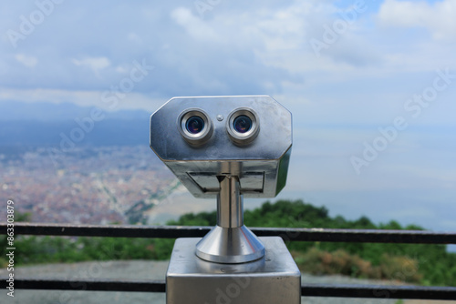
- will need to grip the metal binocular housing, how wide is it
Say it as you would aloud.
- Eighteen centimetres
